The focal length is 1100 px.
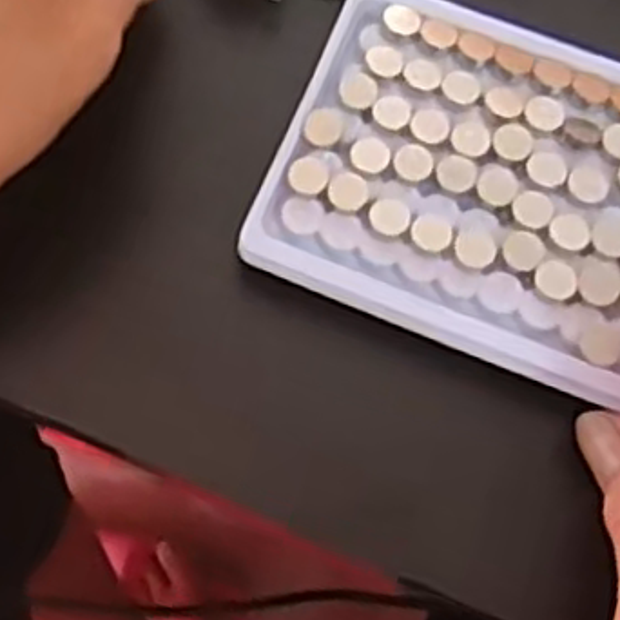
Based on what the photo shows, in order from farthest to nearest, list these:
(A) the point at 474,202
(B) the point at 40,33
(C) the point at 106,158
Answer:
(C) the point at 106,158, (A) the point at 474,202, (B) the point at 40,33

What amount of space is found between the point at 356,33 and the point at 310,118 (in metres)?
0.036

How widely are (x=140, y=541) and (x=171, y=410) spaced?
0.609 metres

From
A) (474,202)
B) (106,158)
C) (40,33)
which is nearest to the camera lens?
(40,33)

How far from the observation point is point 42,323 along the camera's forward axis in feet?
1.200

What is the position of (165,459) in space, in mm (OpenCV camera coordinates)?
(-49, 51, 372)

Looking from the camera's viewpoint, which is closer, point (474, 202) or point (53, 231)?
point (474, 202)

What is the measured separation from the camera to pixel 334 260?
0.304m

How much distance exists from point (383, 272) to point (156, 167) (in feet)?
0.337

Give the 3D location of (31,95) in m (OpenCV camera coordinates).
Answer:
(-0.068, -0.053, 0.262)

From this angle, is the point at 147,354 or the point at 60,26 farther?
the point at 147,354

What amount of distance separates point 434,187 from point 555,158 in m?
0.035

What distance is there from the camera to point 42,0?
0.251 m

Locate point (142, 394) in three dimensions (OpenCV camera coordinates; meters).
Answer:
(-0.057, 0.029, 0.373)

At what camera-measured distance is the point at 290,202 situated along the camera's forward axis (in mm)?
305

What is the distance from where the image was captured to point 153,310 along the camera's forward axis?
0.371 metres

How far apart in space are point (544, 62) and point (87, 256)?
15.9 cm

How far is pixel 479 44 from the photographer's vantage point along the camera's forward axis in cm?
32.4

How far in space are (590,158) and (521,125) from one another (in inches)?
0.83

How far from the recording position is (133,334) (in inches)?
14.63

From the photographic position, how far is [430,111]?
12.37 inches

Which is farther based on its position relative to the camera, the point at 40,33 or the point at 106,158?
the point at 106,158

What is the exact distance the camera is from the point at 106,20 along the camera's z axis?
270 mm
